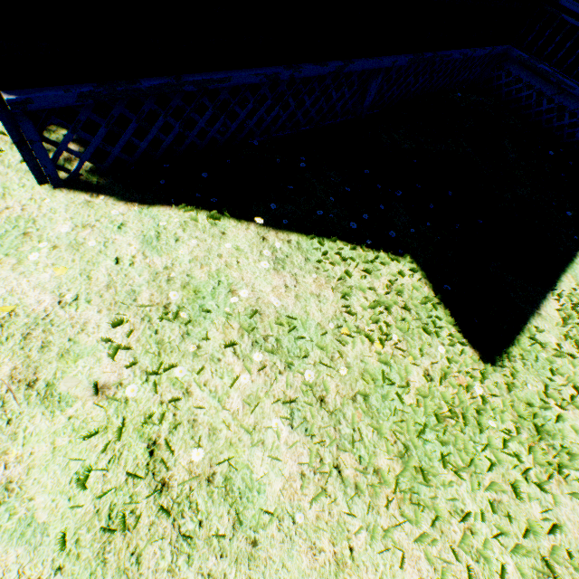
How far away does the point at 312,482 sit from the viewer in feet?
6.79

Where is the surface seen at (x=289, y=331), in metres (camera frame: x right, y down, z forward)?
(0.00, 0.38, 2.59)

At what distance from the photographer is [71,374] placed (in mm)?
2059

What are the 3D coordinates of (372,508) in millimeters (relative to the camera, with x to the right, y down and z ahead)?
(594, 1573, 2076)

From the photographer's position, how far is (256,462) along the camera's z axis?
2043 millimetres

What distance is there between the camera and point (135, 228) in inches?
112

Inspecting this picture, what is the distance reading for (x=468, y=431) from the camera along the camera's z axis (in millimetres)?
2551

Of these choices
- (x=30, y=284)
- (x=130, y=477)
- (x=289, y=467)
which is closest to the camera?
(x=130, y=477)

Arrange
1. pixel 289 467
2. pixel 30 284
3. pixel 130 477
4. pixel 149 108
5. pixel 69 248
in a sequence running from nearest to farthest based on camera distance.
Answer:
1. pixel 130 477
2. pixel 289 467
3. pixel 30 284
4. pixel 69 248
5. pixel 149 108

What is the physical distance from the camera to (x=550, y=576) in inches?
84.1

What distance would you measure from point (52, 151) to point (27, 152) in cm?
67

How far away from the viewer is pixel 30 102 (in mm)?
2270

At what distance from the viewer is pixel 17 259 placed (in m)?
2.45

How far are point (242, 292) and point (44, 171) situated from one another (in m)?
2.26

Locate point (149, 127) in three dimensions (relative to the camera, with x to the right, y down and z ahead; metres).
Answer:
(-1.55, -1.80, 3.20)

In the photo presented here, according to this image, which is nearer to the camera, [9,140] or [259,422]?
[259,422]

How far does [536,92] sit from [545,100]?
3066 millimetres

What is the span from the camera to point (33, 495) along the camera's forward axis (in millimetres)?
1698

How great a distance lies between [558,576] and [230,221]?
405cm

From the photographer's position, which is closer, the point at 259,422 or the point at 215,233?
the point at 259,422

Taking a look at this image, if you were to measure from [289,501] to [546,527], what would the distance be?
2.12m

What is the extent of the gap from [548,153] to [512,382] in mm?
6463

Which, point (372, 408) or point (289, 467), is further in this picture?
point (372, 408)
